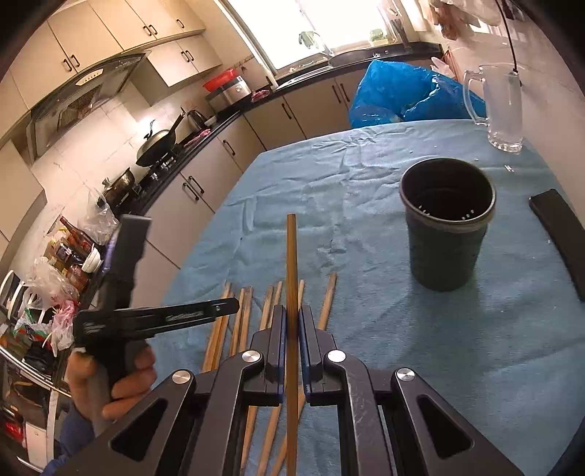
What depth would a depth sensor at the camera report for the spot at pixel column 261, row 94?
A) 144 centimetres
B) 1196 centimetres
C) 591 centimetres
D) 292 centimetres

A)

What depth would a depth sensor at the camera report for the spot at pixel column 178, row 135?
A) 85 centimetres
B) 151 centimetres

B)

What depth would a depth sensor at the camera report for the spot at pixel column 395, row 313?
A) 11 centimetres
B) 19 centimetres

B)

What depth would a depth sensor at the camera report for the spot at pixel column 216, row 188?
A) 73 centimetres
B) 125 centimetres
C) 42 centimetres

B)

